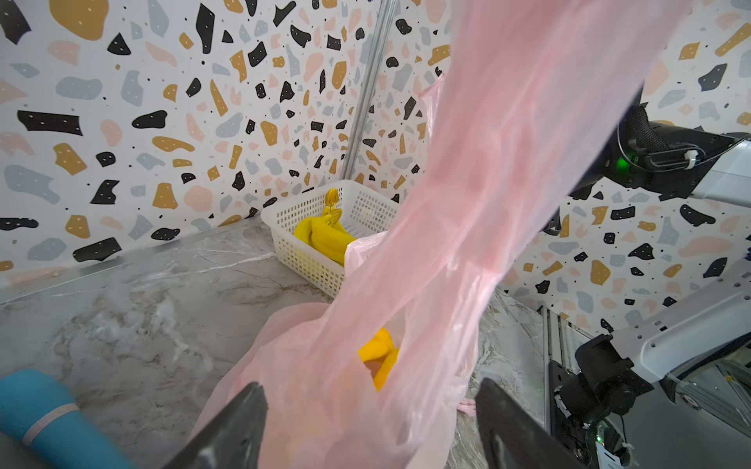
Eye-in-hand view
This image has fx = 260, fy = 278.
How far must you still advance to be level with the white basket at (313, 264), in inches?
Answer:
13.9 inches
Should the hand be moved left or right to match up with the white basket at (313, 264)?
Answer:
Left
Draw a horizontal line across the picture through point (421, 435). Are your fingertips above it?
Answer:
Yes
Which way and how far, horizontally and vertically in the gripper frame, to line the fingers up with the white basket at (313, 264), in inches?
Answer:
Left: 4.1 inches and down: 6.4 inches
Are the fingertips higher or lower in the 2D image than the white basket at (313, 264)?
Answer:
Lower
